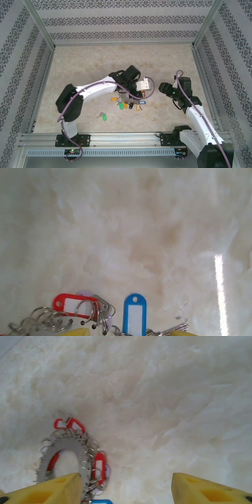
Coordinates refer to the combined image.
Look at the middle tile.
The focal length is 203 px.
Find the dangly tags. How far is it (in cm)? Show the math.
Pixel: (134, 317)
Endpoints: (123, 317), (146, 318)
Apparent size = √((146 − 123)² + (318 − 317)²) = 23 px
Physical size ≈ 2.3 cm
Depth = focal length × physical size / apparent size = 203 × 2.3 / 23 = 20.3 cm
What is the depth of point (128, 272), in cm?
21.4
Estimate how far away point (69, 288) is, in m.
0.211
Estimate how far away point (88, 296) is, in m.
0.209
